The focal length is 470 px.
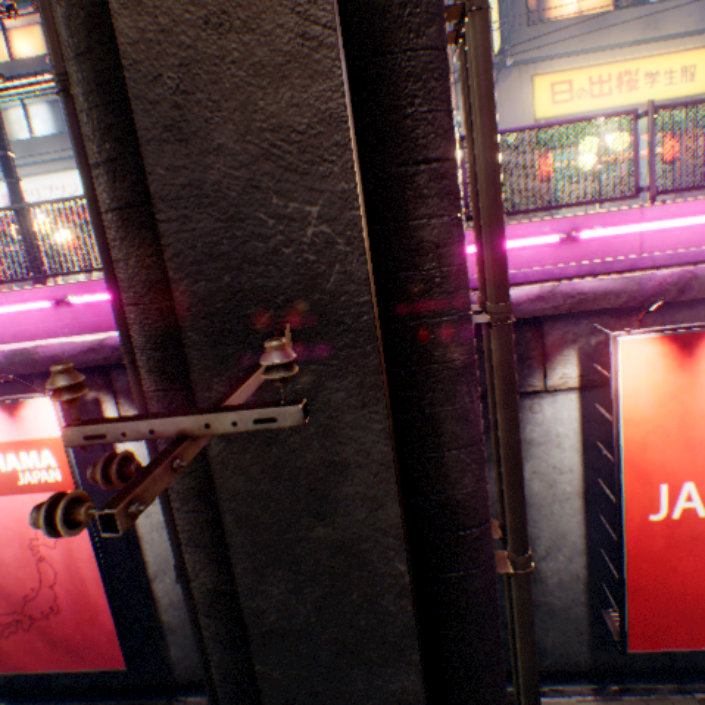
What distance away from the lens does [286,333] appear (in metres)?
3.49

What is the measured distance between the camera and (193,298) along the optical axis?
3.62m

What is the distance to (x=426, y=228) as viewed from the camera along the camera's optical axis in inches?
144

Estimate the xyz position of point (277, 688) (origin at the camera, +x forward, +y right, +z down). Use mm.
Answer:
(4533, -681, 3064)

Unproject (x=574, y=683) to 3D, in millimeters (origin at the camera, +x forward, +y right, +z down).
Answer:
(7320, 3377, 4992)

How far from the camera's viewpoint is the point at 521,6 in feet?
46.3

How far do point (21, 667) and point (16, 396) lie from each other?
445 cm

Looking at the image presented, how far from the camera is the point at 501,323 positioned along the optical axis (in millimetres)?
4132

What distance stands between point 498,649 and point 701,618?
3.41m

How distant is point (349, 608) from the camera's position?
4.21 metres

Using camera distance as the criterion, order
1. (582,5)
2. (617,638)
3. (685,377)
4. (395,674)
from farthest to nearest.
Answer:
1. (582,5)
2. (617,638)
3. (685,377)
4. (395,674)

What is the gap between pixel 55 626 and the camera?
740cm

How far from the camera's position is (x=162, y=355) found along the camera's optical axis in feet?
13.8

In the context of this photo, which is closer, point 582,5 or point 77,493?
point 77,493

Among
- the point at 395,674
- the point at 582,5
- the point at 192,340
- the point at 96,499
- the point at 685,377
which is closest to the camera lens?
the point at 192,340

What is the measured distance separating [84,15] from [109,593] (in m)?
7.21

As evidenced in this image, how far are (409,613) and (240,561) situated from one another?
4.98 ft

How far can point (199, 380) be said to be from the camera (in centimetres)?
380

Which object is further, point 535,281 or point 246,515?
point 535,281

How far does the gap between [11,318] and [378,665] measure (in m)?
6.94

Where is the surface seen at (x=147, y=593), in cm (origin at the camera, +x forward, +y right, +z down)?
(790, -327, 384)

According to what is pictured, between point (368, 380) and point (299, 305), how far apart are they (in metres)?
0.78

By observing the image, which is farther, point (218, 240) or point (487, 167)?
point (487, 167)
